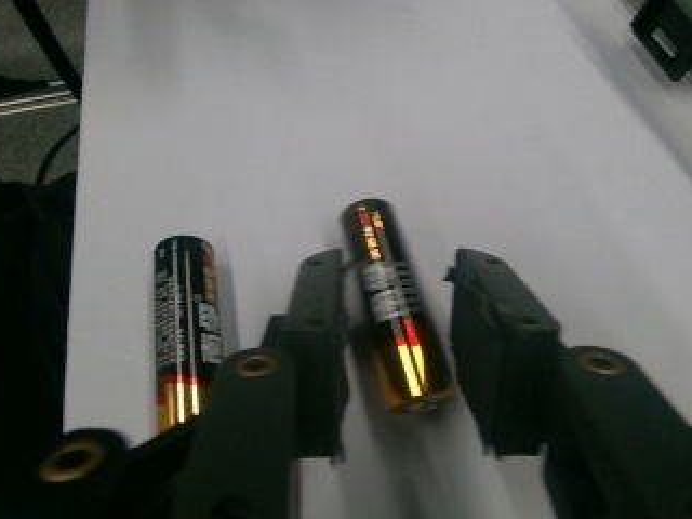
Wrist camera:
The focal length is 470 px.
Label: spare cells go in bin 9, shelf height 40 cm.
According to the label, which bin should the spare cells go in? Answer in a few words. Bin 9
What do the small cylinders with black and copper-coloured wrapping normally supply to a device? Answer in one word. Power
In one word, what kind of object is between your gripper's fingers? Battery
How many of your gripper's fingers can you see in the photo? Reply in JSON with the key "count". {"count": 2}
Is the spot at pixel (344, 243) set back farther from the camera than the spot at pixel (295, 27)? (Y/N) N
